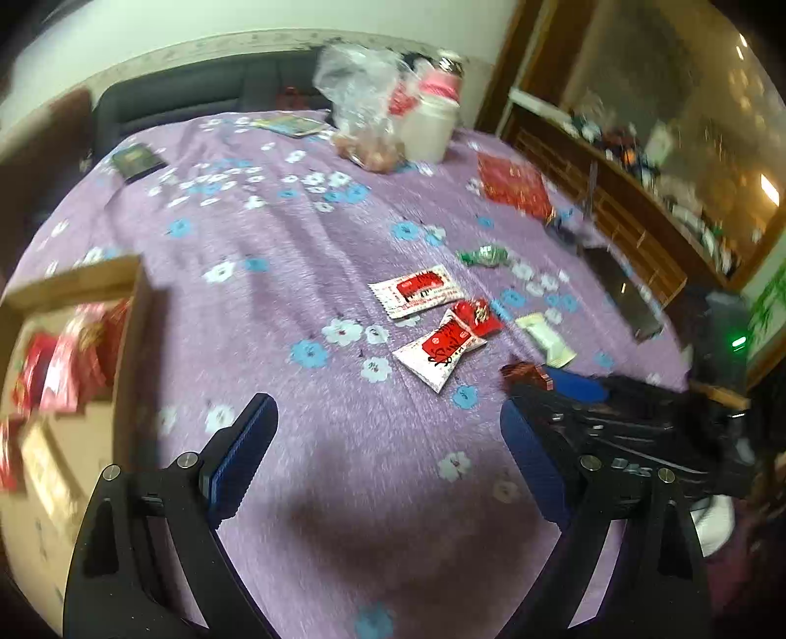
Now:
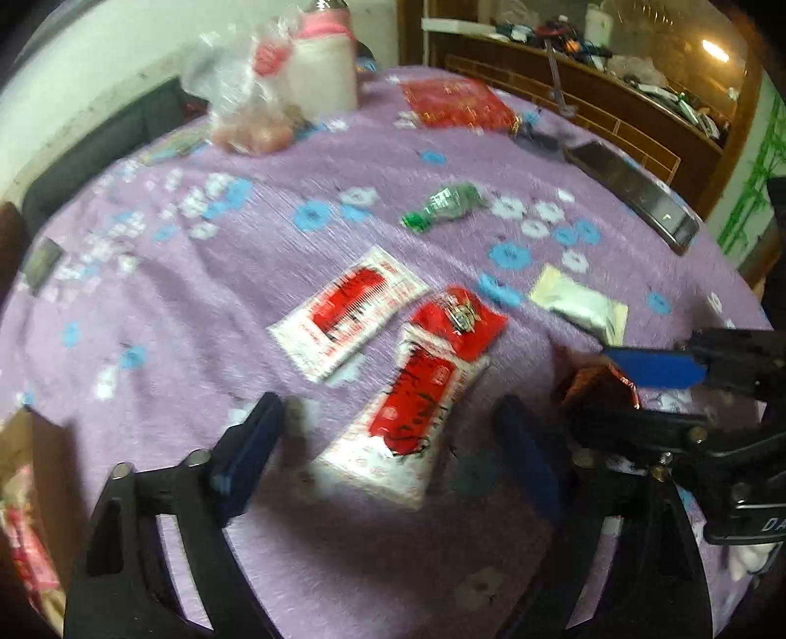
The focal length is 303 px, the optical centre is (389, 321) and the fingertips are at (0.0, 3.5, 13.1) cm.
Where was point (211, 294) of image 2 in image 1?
[327, 249]
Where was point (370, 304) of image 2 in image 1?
[432, 291]
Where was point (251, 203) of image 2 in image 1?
[364, 204]
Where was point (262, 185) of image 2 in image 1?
[373, 195]
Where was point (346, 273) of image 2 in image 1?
[422, 270]
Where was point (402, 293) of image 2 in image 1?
[450, 292]
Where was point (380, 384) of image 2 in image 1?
[427, 332]
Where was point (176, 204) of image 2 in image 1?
[298, 177]
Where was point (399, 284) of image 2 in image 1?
[449, 288]
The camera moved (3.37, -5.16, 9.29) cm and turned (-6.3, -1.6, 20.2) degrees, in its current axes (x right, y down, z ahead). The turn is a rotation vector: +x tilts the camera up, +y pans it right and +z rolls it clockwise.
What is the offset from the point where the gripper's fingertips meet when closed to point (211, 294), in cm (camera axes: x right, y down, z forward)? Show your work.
In image 1: (327, 249)
Lens distortion: too large to triangulate
Estimated depth ≈ 15.0 cm
Right of the camera ≈ -10.1 cm
Down from the camera ≈ -1.5 cm
Offset = (right, down, depth) − fingertips = (-10.1, -1.5, 15.0) − (0.0, 3.5, 13.1) = (-10.1, -5.0, 1.9) cm
Between the fingers? no
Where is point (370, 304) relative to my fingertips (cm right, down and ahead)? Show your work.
In image 1: (432, 291)
Lens distortion: small
With the camera's turn undone = (432, 291) rotated by (6.3, 1.6, -20.2) degrees = (422, 242)
Disparity in y = 242 − 304 = -62 px
Pixels from centre = 242 − 321 = -79 px
Depth = (focal length × move down − pixels from centre × move ahead) ÷ disparity = (303 × (-5.16) − (-79) × 9.29) ÷ (-62) = (-1563.48 − (-733.91)) ÷ (-62) = -829.57 ÷ (-62) = 13.4 cm
Right of the camera = (x − centre x) × depth ÷ focal length = (370 − 389) × 13.4 ÷ 303 = -0.8 cm
Down from the camera = (y − centre y) × depth ÷ focal length = (304 − 321) × 13.4 ÷ 303 = -0.8 cm
Offset = (right, down, depth) − fingertips = (-0.8, -0.8, 13.4) − (0.0, 3.5, 13.1) = (-0.8, -4.3, 0.3) cm
Between the fingers? no
